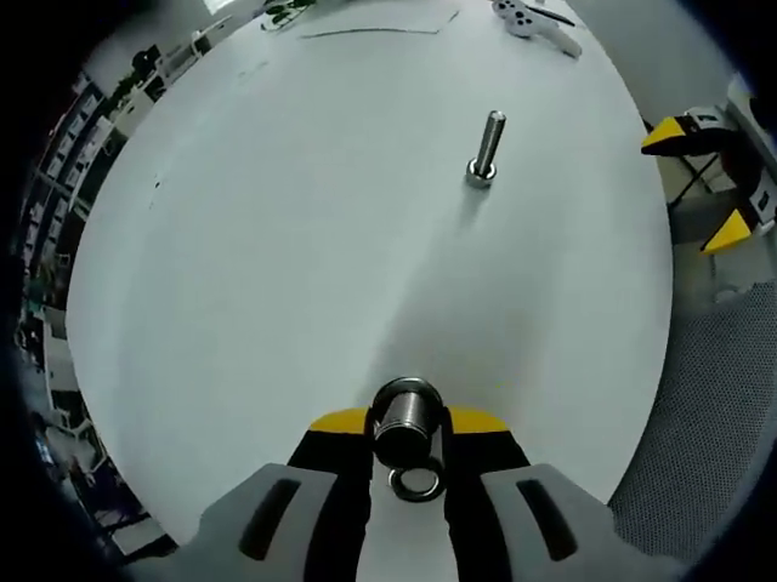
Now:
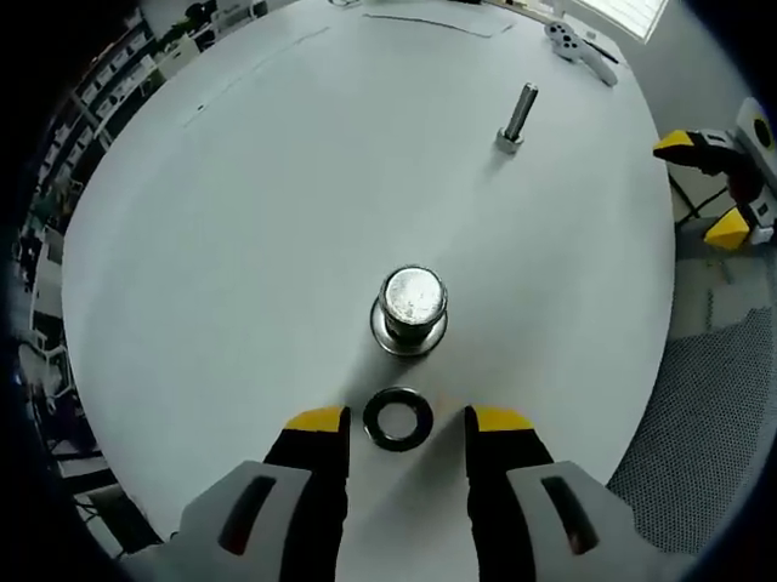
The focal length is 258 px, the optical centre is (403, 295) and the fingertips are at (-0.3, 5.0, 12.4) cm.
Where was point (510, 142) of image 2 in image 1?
[482, 178]
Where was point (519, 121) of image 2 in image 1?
[488, 154]
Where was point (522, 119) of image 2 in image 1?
[492, 151]
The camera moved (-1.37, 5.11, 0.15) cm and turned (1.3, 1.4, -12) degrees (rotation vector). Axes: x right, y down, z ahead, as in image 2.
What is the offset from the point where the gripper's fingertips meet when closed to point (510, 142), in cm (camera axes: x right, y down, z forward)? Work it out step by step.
In image 1: (482, 178)
Lens distortion: too large to triangulate
Estimated depth ≈ 15.1 cm
Right of the camera ≈ 7.8 cm
Down from the camera ≈ -11.1 cm
From the fingertips = (right, down, depth) - fingertips = (7.8, -11.1, 15.1) - (-0.3, 5.0, 12.4) = (8.1, -16.1, 2.7) cm
Between the fingers? no
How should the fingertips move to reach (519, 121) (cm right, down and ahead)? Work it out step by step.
In image 1: (488, 154)
Lens distortion: too large to triangulate
Estimated depth ≈ 13.4 cm
Right of the camera ≈ 7.9 cm
Down from the camera ≈ -12.0 cm
From the fingertips = (right, down, depth) - fingertips = (7.9, -12.0, 13.4) - (-0.3, 5.0, 12.4) = (8.2, -17.0, 1.0) cm
Between the fingers? no
